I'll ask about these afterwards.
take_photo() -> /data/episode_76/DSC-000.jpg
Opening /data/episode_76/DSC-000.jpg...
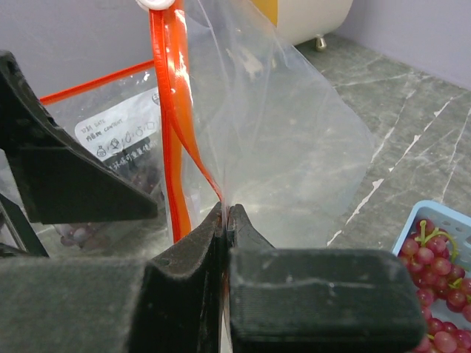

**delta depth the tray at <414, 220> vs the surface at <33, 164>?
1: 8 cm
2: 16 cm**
2: 16 cm

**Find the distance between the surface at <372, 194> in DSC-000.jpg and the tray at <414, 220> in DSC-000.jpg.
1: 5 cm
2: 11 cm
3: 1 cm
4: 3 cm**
2: 11 cm

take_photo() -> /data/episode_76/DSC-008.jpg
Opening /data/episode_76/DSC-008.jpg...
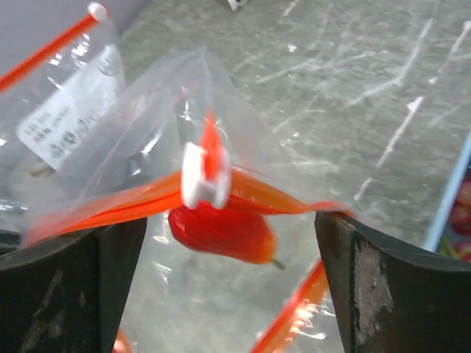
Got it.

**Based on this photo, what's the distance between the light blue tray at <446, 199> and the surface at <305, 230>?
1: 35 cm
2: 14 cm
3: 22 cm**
2: 14 cm

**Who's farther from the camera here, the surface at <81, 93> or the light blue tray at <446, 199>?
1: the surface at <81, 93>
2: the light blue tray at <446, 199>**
1: the surface at <81, 93>

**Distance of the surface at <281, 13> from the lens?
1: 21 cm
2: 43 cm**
2: 43 cm

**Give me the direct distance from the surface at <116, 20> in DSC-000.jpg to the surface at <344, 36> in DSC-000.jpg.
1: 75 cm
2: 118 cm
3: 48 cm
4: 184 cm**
3: 48 cm

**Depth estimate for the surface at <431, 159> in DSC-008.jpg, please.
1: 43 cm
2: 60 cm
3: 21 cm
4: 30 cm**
4: 30 cm

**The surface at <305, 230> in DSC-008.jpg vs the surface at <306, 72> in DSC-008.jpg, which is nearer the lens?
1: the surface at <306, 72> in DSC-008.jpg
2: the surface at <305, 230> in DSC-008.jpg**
2: the surface at <305, 230> in DSC-008.jpg

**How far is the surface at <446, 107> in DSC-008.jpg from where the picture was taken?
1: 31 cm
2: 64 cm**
1: 31 cm

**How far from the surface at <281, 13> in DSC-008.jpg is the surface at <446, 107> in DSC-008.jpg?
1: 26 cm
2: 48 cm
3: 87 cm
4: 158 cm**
1: 26 cm

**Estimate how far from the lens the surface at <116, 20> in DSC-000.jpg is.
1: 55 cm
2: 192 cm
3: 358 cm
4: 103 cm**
1: 55 cm

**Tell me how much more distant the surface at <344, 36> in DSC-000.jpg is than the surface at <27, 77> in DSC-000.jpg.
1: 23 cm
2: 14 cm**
2: 14 cm

